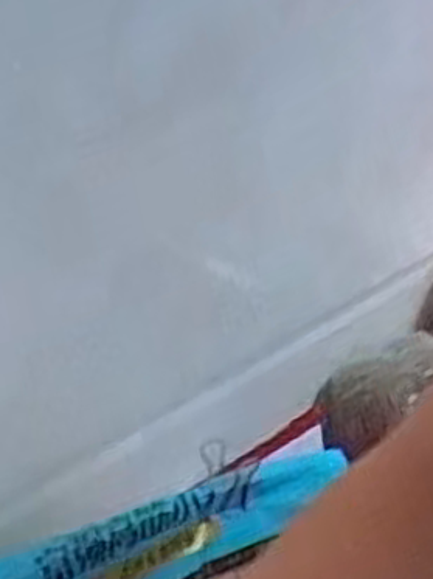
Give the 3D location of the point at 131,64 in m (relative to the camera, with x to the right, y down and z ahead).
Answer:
(-0.039, -0.100, 0.505)

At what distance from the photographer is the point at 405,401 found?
2.343 ft

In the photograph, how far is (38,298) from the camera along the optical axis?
0.513 meters

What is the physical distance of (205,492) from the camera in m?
0.559

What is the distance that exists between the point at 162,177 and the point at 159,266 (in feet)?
0.163

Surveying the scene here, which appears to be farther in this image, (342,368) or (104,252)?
(342,368)

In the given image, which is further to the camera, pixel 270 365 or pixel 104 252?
pixel 270 365

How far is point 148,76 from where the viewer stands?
20.26 inches

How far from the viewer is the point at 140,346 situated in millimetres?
587

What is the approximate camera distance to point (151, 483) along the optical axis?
0.632m

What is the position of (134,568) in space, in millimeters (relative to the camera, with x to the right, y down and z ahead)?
(-40, 138, 539)

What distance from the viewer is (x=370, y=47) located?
2.260 feet

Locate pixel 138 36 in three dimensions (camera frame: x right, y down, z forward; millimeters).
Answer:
(-35, -113, 507)

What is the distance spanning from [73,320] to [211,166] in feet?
0.368

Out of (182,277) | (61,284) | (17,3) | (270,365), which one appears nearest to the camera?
(17,3)

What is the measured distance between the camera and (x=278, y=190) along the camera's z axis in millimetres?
644

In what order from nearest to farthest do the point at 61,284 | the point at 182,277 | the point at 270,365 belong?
the point at 61,284, the point at 182,277, the point at 270,365

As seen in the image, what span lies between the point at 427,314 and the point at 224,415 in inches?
8.98

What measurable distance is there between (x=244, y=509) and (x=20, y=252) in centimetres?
18.4

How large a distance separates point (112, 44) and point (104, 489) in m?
0.243

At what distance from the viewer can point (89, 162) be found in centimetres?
50.4

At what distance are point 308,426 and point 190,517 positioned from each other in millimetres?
188

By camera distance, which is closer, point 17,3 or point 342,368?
point 17,3
